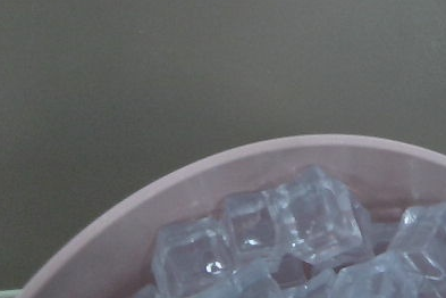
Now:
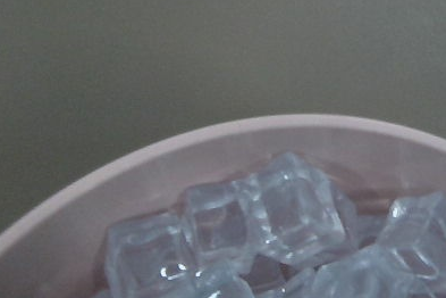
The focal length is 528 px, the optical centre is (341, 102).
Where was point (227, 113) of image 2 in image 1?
[254, 129]
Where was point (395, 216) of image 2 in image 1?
[406, 223]
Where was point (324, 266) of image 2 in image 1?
[343, 269]
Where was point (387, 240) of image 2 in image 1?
[399, 245]
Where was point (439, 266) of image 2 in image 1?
[445, 269]
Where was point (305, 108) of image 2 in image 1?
[324, 124]
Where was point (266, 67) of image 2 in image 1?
[288, 87]
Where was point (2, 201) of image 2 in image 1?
[54, 209]
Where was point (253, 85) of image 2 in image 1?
[277, 104]
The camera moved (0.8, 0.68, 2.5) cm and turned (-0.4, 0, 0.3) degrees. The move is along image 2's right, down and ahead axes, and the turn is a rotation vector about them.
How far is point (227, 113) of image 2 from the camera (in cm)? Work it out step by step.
Same point in image 1: (254, 129)
Lens distortion: small
Without the rotation = (254, 129) rotated by (0.4, 0, -0.3) degrees = (254, 126)
Shift in x = 254 - 227 = 27 px
Pixels from centre = 254 - 341 = -87 px
Depth = (focal length * move right - pixels from centre * move ahead) / shift = (528 * 0.8 - (-87) * 2.5) / 27 = (422.4 - (-217.5)) / 27 = 639.9 / 27 = 23.7 cm
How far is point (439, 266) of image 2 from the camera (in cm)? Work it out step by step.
Same point in image 1: (445, 269)
Lens distortion: small
Without the rotation = (445, 269) rotated by (0.4, 0, -0.3) degrees = (446, 264)
Shift in x = 446 - 439 = 7 px, too small to triangulate
Estimated depth ~ 16.0 cm
